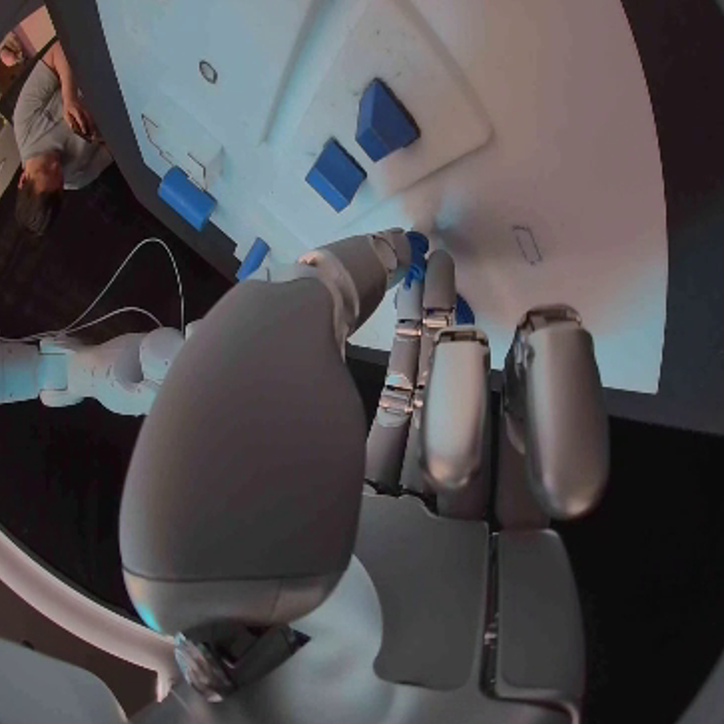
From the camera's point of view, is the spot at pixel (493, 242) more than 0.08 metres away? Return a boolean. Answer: True
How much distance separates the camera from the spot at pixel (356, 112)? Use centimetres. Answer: 8.7 centimetres
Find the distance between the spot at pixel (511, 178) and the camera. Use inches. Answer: 3.4 inches
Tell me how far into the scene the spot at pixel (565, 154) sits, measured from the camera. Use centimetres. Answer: 6.5 centimetres
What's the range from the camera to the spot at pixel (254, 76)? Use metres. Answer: 0.088 metres
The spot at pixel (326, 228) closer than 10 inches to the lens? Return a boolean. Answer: True
